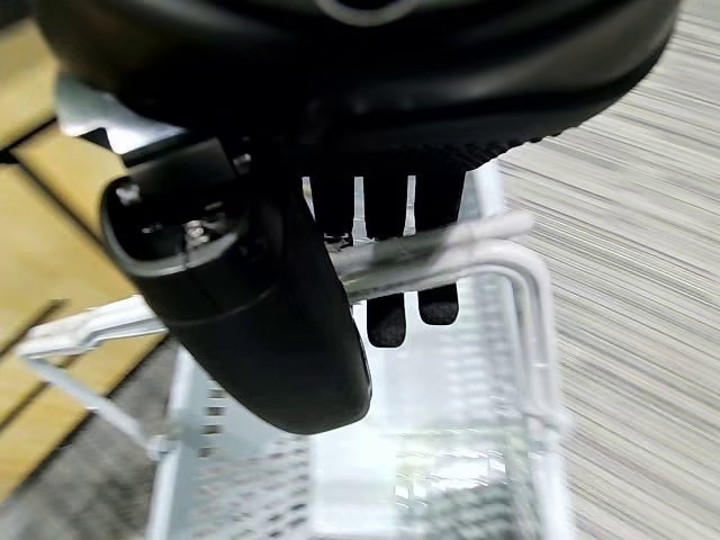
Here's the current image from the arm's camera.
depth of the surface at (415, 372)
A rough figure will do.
~14 inches.
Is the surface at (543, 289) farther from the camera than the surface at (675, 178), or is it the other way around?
The surface at (675, 178).
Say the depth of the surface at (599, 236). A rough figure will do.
~32 inches.
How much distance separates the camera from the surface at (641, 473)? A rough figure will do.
~21 inches.
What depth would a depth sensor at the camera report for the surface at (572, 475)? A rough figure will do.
~22 inches.
